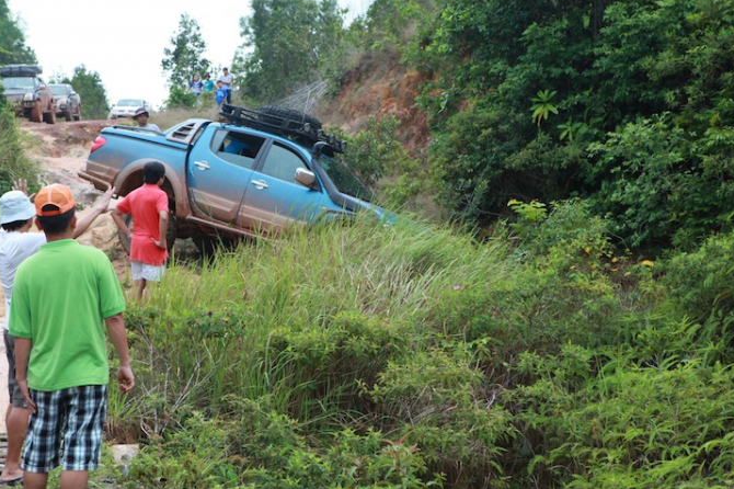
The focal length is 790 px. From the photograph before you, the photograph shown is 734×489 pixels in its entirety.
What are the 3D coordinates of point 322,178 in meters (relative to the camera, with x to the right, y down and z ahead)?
(-0.56, -0.84, 9.98)

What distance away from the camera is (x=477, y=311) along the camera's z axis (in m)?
6.41

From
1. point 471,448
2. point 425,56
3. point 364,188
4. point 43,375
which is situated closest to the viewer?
point 43,375

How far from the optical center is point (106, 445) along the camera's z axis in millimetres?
5070

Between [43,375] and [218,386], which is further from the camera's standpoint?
[218,386]

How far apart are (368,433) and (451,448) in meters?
0.56

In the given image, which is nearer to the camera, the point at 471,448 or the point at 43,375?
the point at 43,375

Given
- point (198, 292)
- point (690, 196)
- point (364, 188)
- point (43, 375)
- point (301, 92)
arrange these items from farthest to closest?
1. point (301, 92)
2. point (364, 188)
3. point (690, 196)
4. point (198, 292)
5. point (43, 375)

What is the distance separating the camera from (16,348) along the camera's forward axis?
391 cm

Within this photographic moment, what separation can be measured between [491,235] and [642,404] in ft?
14.4

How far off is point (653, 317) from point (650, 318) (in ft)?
0.10

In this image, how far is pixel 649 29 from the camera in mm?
9801

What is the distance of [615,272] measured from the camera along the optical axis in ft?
27.7

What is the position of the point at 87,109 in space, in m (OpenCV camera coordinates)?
(-18.24, -8.82, 51.30)

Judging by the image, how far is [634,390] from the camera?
5423 millimetres

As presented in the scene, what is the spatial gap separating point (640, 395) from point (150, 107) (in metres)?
29.4

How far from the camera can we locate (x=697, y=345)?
6.07 meters

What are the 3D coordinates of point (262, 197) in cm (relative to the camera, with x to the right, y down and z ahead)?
(-133, -59, 1001)

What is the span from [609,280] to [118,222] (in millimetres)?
4752

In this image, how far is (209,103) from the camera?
90.2 ft

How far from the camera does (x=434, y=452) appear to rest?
5.26 m

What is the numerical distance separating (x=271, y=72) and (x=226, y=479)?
72.9 feet

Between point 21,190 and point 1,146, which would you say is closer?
point 21,190
